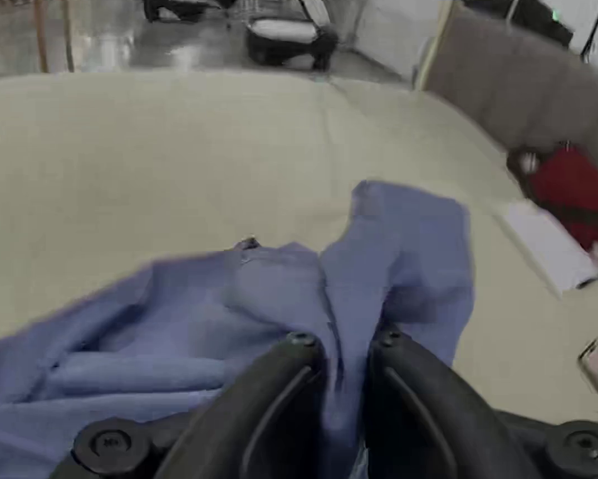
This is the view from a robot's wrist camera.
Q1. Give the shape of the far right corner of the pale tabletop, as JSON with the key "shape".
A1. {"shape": "rounded"}

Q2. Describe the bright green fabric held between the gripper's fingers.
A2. The fabric is bluish-purple, not green.

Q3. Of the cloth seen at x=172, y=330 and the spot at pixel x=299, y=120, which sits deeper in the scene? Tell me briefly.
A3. The spot at pixel x=299, y=120 is further.

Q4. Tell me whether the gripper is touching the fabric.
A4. Yes, it is.

